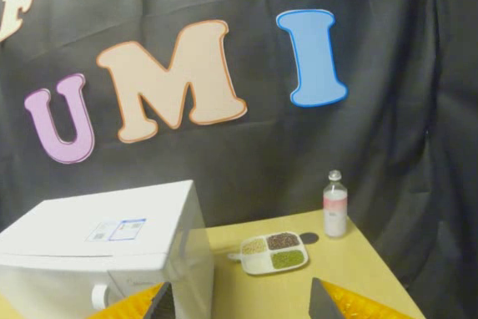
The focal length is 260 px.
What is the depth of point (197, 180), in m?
0.746
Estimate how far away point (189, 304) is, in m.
0.342
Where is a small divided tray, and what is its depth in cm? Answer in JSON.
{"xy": [271, 253], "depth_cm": 62.1}
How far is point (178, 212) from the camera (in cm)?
41.1
